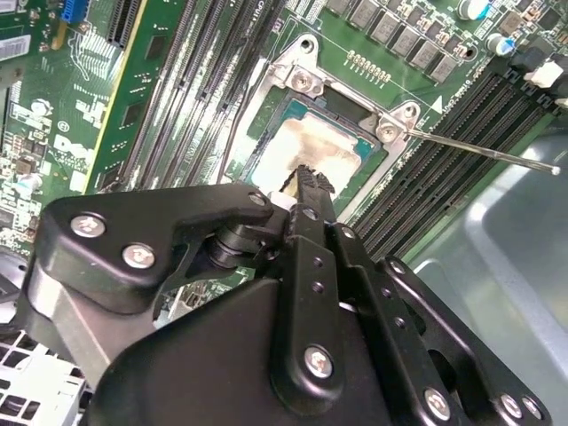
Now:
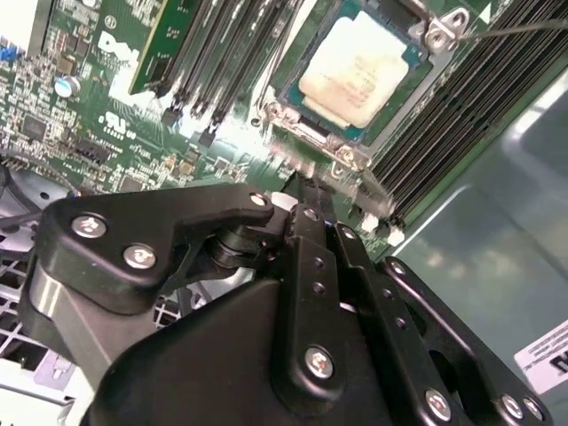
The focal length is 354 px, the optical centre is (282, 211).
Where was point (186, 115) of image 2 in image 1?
hidden
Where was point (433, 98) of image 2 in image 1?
[392, 180]
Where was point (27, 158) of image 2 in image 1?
out of view
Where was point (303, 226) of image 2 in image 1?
on the gripper
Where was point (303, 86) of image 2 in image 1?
[257, 179]
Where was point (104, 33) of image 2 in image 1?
[58, 136]
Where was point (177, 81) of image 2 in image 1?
[133, 176]
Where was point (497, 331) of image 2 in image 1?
out of view
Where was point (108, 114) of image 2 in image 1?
hidden
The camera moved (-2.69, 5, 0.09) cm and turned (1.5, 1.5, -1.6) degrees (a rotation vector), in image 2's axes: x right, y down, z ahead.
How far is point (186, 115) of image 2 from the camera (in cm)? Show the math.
Match in image 1: hidden, so can't triangulate
Estimated depth ≈ 17.4 cm
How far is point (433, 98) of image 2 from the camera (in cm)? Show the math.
Match in image 1: (392, 180)
Lens distortion: small
With the camera's turn undone = (392, 180) rotated by (-1.5, -1.5, 1.6) degrees = (382, 192)
Disparity in y = 192 − 98 = 94 px
Pixels from centre = 192 − 211 = -19 px
Depth = (focal length × move down − pixels from centre × move ahead) ÷ disparity = (354 × 5 − (-19) × 0.09) ÷ 94 = (1770 − (-1.71)) ÷ 94 = 1771.71 ÷ 94 = 18.8 cm
